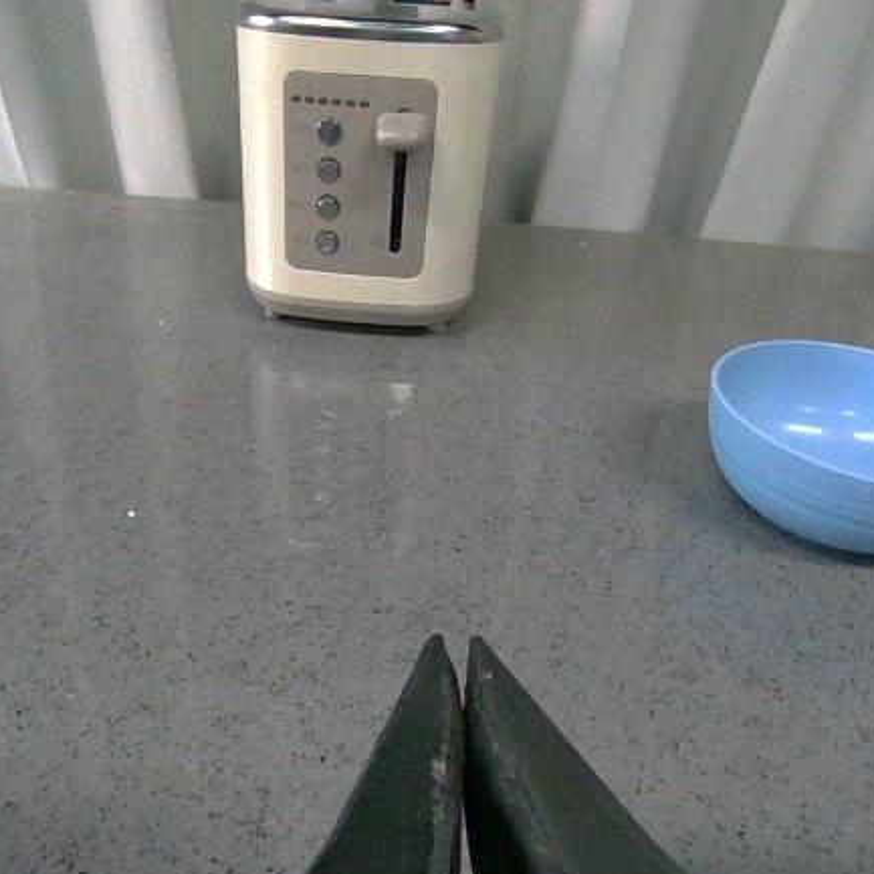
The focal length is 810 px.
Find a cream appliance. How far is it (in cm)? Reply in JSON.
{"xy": [366, 95], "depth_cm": 43.5}
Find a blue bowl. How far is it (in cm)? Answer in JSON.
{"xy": [860, 449], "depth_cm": 40.3}
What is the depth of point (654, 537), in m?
0.36
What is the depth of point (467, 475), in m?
0.40
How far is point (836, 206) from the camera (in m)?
0.72
